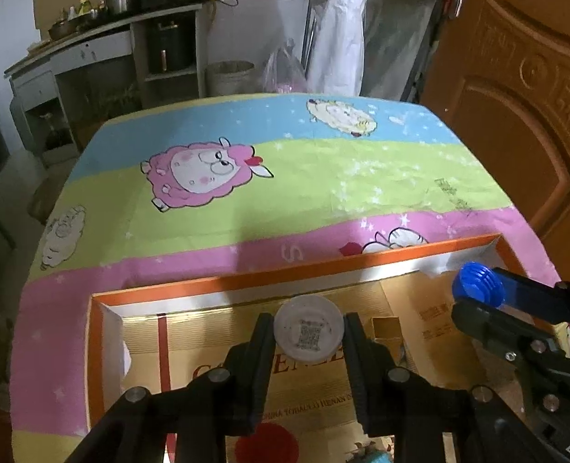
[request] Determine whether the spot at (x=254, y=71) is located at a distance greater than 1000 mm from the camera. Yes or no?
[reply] Yes.
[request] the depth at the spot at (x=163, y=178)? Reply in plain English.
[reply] The depth is 252 mm.
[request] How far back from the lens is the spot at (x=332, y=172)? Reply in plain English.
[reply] Approximately 262 mm.
